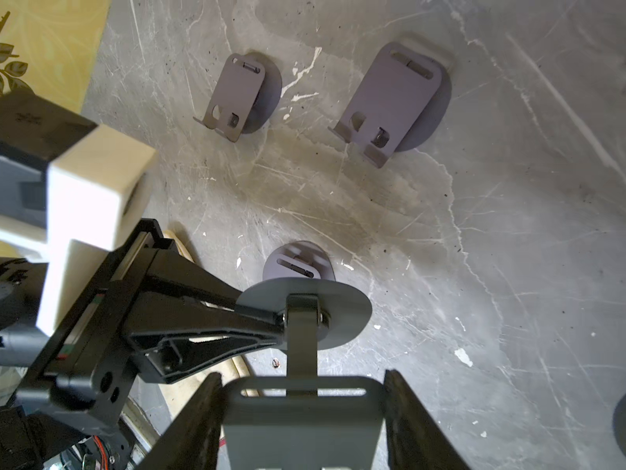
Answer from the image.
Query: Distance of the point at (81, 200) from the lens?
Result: 0.08 metres
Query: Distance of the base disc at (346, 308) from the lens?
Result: 0.15 metres
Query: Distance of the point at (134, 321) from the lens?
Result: 0.12 metres
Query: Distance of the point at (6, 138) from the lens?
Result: 0.08 metres
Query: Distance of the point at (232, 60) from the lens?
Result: 0.29 metres
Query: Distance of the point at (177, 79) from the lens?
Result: 0.35 metres
